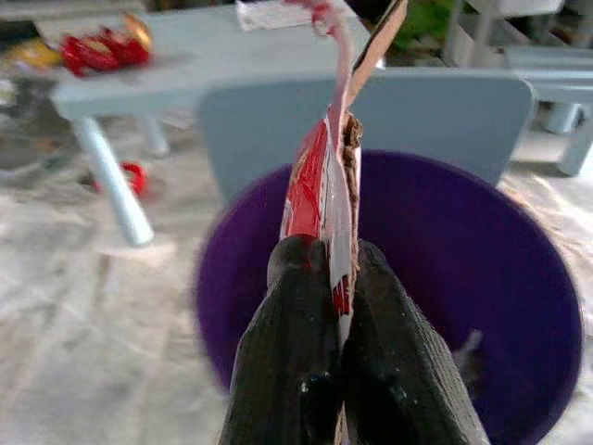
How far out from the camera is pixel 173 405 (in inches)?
31.84

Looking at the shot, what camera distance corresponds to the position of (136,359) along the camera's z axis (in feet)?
2.87

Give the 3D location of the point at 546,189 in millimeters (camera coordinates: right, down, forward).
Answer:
(779, -109, 1178)

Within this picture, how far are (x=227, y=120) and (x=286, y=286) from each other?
0.39 m

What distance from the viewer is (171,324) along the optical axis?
928 mm

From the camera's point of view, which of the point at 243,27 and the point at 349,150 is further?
the point at 243,27

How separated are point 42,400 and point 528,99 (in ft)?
3.46

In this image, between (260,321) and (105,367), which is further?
(105,367)

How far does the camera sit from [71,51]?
2.641 ft

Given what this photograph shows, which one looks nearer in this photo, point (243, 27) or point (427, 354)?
point (427, 354)

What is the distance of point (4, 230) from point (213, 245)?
120.3cm

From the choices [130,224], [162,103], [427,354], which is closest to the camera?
[427,354]

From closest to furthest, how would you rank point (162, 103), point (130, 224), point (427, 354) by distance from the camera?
1. point (427, 354)
2. point (162, 103)
3. point (130, 224)

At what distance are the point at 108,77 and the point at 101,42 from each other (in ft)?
0.23

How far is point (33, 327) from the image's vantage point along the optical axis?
93.6 cm

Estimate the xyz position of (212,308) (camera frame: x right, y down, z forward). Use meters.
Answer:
(-0.069, 0.067, 0.298)

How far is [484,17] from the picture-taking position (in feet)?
4.28

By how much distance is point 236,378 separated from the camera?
0.06 meters

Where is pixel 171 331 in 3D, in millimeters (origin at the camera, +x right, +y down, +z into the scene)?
(-311, 262, 915)

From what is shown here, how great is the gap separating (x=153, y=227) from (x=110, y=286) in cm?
21.2

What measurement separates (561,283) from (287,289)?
0.31m

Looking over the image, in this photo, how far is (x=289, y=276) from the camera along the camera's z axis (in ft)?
0.23

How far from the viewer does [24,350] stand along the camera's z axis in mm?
899
